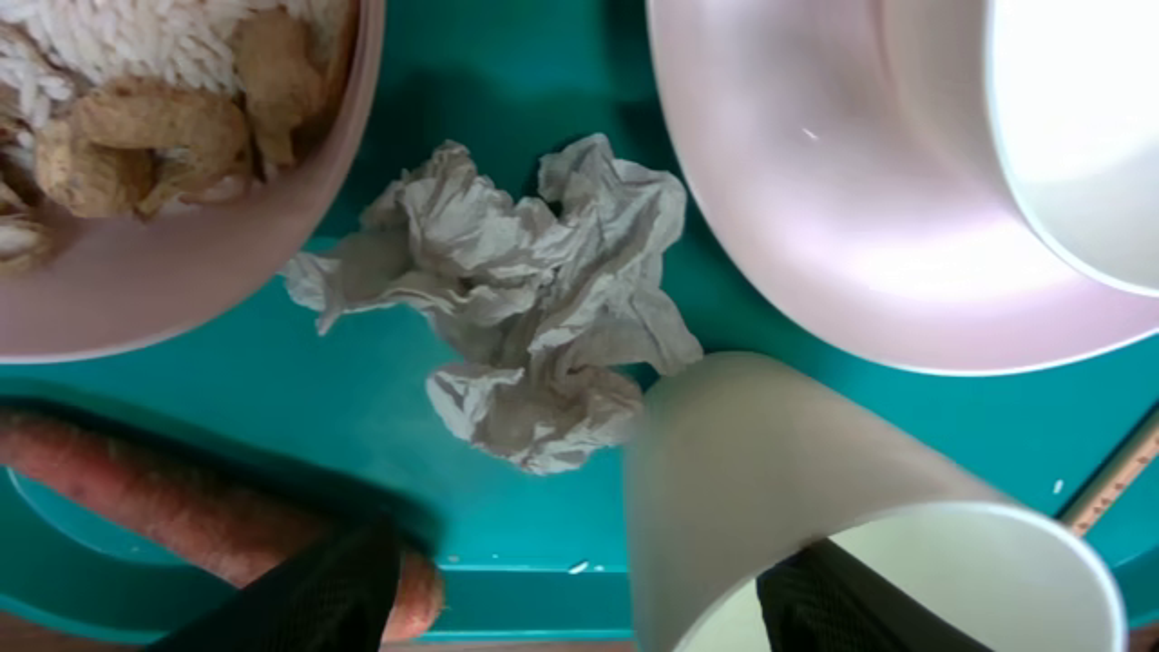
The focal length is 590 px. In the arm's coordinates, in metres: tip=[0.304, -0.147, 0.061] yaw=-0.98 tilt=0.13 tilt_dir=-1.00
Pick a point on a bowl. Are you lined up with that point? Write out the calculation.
Bowl: at (138, 281)
Going straight down, the gripper lands at: (560, 434)
Error right in the picture ≈ -0.072 m
Error up in the picture ≈ 0.035 m
Picture right, in the arm's axes = (cos(yaw), sin(yaw)) = (cos(-0.98), sin(-0.98)) = (0.557, -0.830)
Picture up, in the arm's axes = (-sin(yaw), cos(yaw)) = (0.830, 0.557)
Move = error right × picture right + error up × picture up = -0.072 × (0.557, -0.830) + 0.035 × (0.830, 0.557) = (-0.011, 0.079) m
New position = tip + move = (0.304, -0.147) + (-0.011, 0.079) = (0.293, -0.068) m
Length of the move = √((-0.011)² + 0.079²) = 0.080 m
Lined up (within 0.02 m)? 0.080 ≥ 0.02, so no
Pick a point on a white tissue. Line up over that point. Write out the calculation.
White tissue: at (529, 281)
Going straight down, the gripper lands at: (560, 434)
Error right in the picture ≈ -0.004 m
Error up in the picture ≈ 0.028 m
Picture right, in the arm's axes = (cos(yaw), sin(yaw)) = (cos(-0.98), sin(-0.98)) = (0.557, -0.830)
Picture up, in the arm's axes = (-sin(yaw), cos(yaw)) = (0.830, 0.557)
Move = error right × picture right + error up × picture up = -0.004 × (0.557, -0.830) + 0.028 × (0.830, 0.557) = (0.021, 0.019) m
New position = tip + move = (0.304, -0.147) + (0.021, 0.019) = (0.325, -0.128) m
Length of the move = √(0.021² + 0.019²) = 0.028 m
Lined up already (within 0.02 m)? 0.028 ≥ 0.02, so no
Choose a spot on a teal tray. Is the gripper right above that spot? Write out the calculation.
Teal tray: at (517, 75)
Going straight down, the gripper lands at: (560, 434)
Error right in the picture ≈ -0.004 m
Error up in the picture ≈ 0.065 m
Picture right, in the arm's axes = (cos(yaw), sin(yaw)) = (cos(-0.98), sin(-0.98)) = (0.557, -0.830)
Picture up, in the arm's axes = (-sin(yaw), cos(yaw)) = (0.830, 0.557)
Move = error right × picture right + error up × picture up = -0.004 × (0.557, -0.830) + 0.065 × (0.830, 0.557) = (0.052, 0.040) m
New position = tip + move = (0.304, -0.147) + (0.052, 0.040) = (0.356, -0.107) m
Length of the move = √(0.052² + 0.040²) = 0.066 m
Lined up (within 0.02 m)? 0.066 ≥ 0.02, so no
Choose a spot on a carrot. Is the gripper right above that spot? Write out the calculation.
Carrot: at (214, 522)
Going straight down, the gripper lands at: (560, 434)
Error right in the picture ≈ -0.086 m
Error up in the picture ≈ -0.039 m
Picture right, in the arm's axes = (cos(yaw), sin(yaw)) = (cos(-0.98), sin(-0.98)) = (0.557, -0.830)
Picture up, in the arm's axes = (-sin(yaw), cos(yaw)) = (0.830, 0.557)
Move = error right × picture right + error up × picture up = -0.086 × (0.557, -0.830) + (-0.039) × (0.830, 0.557) = (-0.080, 0.050) m
New position = tip + move = (0.304, -0.147) + (-0.080, 0.050) = (0.224, -0.097) m
Length of the move = √((-0.080)² + 0.050²) = 0.094 m
Lined up (within 0.02 m)? 0.094 ≥ 0.02, so no
